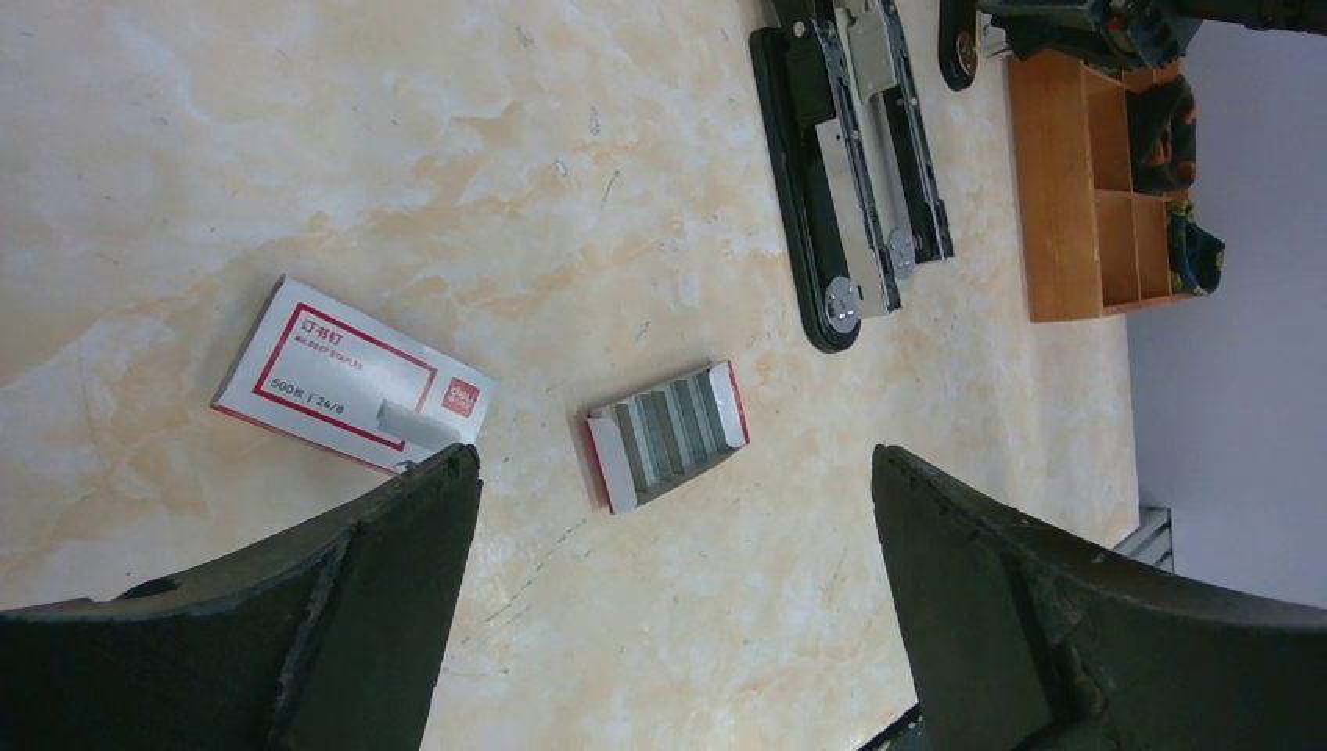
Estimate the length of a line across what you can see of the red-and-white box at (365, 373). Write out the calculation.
Actual size ≈ 3.7 cm
Endpoints: (330, 448), (388, 327)
Apparent size = √((388 - 330)² + (448 - 327)²) = 134 px
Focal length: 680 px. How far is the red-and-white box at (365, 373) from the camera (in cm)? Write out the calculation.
Depth = focal length × actual size / apparent size = 680 × 3.7 / 134 = 18.8 cm
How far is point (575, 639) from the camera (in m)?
0.246
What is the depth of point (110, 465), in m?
0.164
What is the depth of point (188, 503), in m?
0.173
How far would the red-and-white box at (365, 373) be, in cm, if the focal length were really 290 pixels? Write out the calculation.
Depth = focal length × actual size / apparent size = 290 × 3.7 / 134 = 8.0 cm
